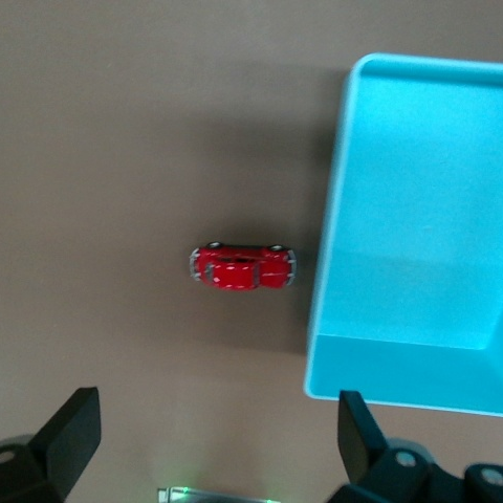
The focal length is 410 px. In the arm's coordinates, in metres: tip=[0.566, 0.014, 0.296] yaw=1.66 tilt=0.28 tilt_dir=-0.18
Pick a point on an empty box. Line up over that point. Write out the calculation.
Empty box: pixel (435, 315)
Spot straight below the gripper: (257, 204)
Gap right in the picture ≈ 0.206 m
Gap up in the picture ≈ -0.129 m
Picture right, in the arm's axes = (cos(yaw), sin(yaw)) = (cos(1.66), sin(1.66)) = (-0.089, 0.996)
Picture up, in the arm's axes = (-sin(yaw), cos(yaw)) = (-0.996, -0.089)
Move = gap right * picture right + gap up * picture up = 0.206 * (-0.089, 0.996) + (-0.129) * (-0.996, -0.089) = (0.110, 0.217) m
Target = tip + move = (0.566, 0.014) + (0.110, 0.217) = (0.676, 0.231) m
Length of the move = sqrt(0.110^2 + 0.217^2) = 0.243 m
Lined up before moving (within 0.02 m)? 0.243 >= 0.02, so no
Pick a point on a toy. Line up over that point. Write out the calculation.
Toy: pixel (242, 268)
Spot straight below the gripper: (257, 204)
Gap right in the picture ≈ -0.013 m
Gap up in the picture ≈ -0.058 m
Picture right, in the arm's axes = (cos(yaw), sin(yaw)) = (cos(1.66), sin(1.66)) = (-0.089, 0.996)
Picture up, in the arm's axes = (-sin(yaw), cos(yaw)) = (-0.996, -0.089)
Move = gap right * picture right + gap up * picture up = -0.013 * (-0.089, 0.996) + (-0.058) * (-0.996, -0.089) = (0.059, -0.008) m
Target = tip + move = (0.566, 0.014) + (0.059, -0.008) = (0.625, 0.006) m
Length of the move = sqrt(0.059^2 + (-0.008)^2) = 0.060 m
Lined up before moving (within 0.02 m)? 0.060 >= 0.02, so no
